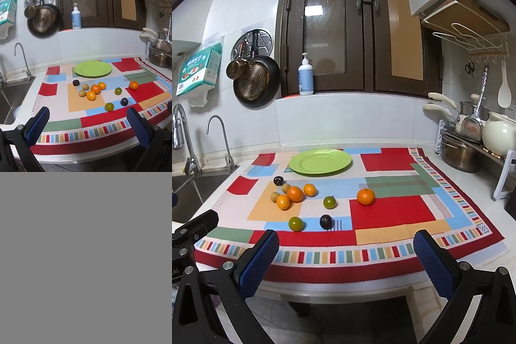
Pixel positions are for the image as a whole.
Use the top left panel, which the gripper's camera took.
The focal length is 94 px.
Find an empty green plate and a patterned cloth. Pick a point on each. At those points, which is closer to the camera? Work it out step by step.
Empty green plate: at (93, 68), depth ≈ 57.1 cm
Patterned cloth: at (147, 91), depth ≈ 35.3 cm
Compare the depths: 35.3 < 57.1
Answer: patterned cloth
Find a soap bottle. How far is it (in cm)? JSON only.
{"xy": [76, 17], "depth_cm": 49.8}
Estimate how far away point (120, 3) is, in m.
0.52
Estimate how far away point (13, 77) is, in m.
0.57
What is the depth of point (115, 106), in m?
0.30
